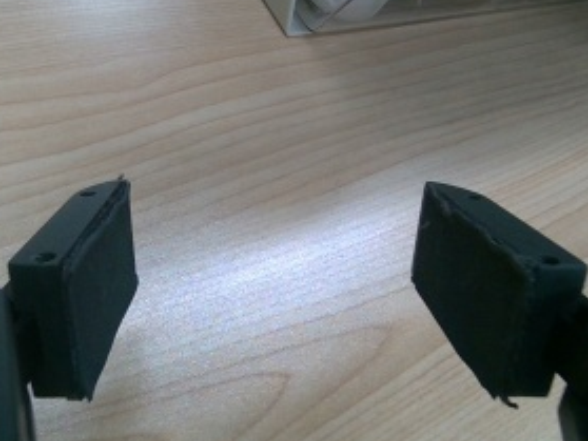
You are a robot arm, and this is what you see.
Distance between the surface at x=380, y=395 and the surface at x=32, y=36 please
Use cm. Leave out the unit.
18.5

Is the surface at x=380, y=395 located more distant from the camera compared to the surface at x=57, y=247? Reply YES or NO.
YES

Compute the depth of the surface at x=281, y=60 in camera coordinates. Use cm. Leave out the unit.
20.5

Tell me how far it is between the surface at x=506, y=203 and the surface at x=95, y=79. Use cm. Leave out the unit.
17.4

Given the surface at x=506, y=203 and the surface at x=32, y=36, return the one closer to the camera.
surface at x=32, y=36

Estimate the real-world distance between the surface at x=546, y=161 and the surface at x=281, y=60. Use cm. Leave out the unit.
12.9

depth from camera for the surface at x=95, y=79
Use cm. Leave out the unit.
17.0

Compute the depth of the surface at x=546, y=161 in camera coordinates. Use cm. Leave out the unit.
22.0

